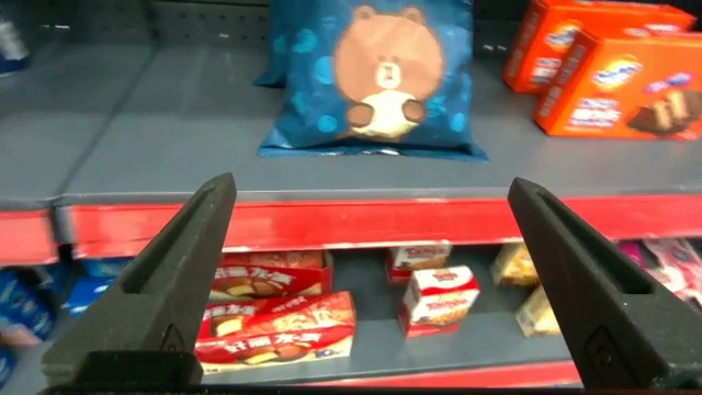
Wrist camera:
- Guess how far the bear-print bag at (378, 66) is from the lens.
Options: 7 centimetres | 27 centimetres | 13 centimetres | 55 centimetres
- 27 centimetres
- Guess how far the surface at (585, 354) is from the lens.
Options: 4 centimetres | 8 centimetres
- 8 centimetres
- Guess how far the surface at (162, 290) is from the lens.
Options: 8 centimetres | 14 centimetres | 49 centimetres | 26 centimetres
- 8 centimetres
